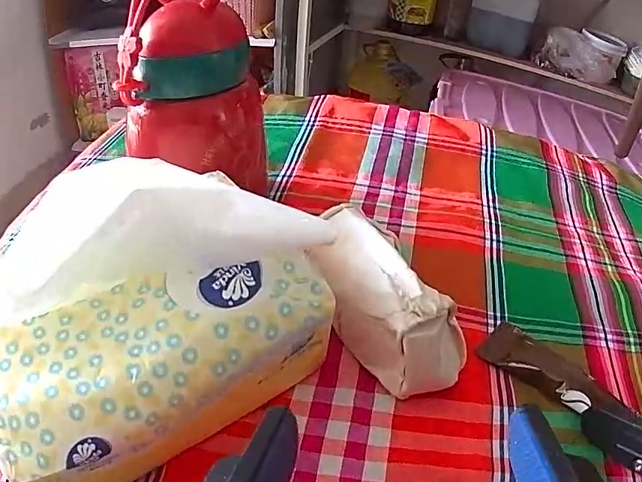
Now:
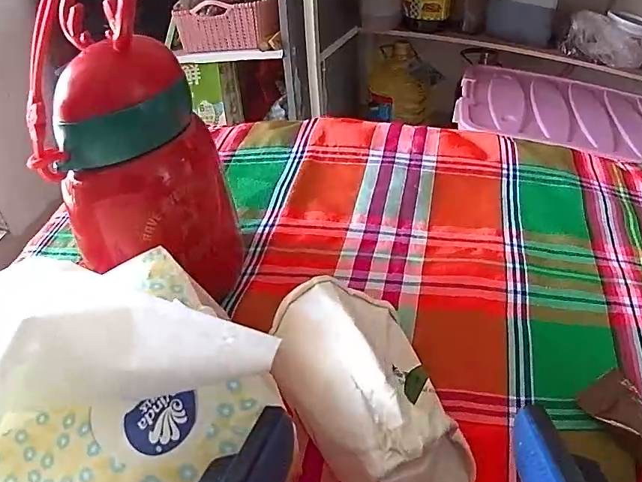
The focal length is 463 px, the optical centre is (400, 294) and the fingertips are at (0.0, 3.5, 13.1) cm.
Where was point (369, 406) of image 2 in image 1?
[393, 283]
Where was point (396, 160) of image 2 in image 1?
[394, 134]
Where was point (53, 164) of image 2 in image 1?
[132, 92]
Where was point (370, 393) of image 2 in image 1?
[394, 274]
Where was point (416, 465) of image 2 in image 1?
[430, 326]
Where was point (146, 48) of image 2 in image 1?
[222, 10]
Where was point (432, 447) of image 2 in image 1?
[441, 315]
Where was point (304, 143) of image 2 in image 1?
[316, 114]
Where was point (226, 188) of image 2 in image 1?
[265, 135]
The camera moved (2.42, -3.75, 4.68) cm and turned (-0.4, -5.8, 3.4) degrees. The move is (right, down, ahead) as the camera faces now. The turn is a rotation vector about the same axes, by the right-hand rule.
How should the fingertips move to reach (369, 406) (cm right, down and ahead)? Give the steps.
Match in image 1: (393, 283)
Lens distortion: small
With the camera's turn undone = (393, 283) rotated by (0.4, 5.8, -3.4) degrees = (439, 279)
Parallax in y = 279 - 406 = -127 px
Pixels from centre = 279 - 294 = -15 px
Depth = (focal length · move down - pixels from centre · move ahead) / parallax = (463 · (-3.75) - (-15) · 4.68) / (-127) = (-1736.25 - (-70.2)) / (-127) = -1666.05 / (-127) = 13.1 cm
Right of the camera = (x - centre x) · depth / focal length = (369 - 400) · 13.1 / 463 = -0.9 cm
Down from the camera = (y - centre y) · depth / focal length = (406 - 294) · 13.1 / 463 = 3.2 cm
Offset = (right, down, depth) - fingertips = (-0.9, 3.2, 13.1) - (0.0, 3.5, 13.1) = (-0.9, -0.3, 0.0) cm
Between the fingers? yes
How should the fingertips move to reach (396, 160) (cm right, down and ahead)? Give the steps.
Match in image 1: (394, 134)
Lens distortion: small
With the camera's turn undone = (394, 134) rotated by (0.4, 5.8, -3.4) degrees = (431, 129)
Parallax in x = 431 - 396 = 35 px
Pixels from centre = 431 - 400 = 31 px
Depth = (focal length · move right - pixels from centre · move ahead) / parallax = (463 · 2.42 - 31 · 4.68) / 35 = (1120.46 - 145.08) / 35 = 975.38 / 35 = 27.9 cm
Right of the camera ≈ -0.3 cm
Down from the camera ≈ -8.3 cm
Offset = (right, down, depth) - fingertips = (-0.3, -8.3, 27.9) - (0.0, 3.5, 13.1) = (-0.3, -11.8, 14.8) cm
Between the fingers? no
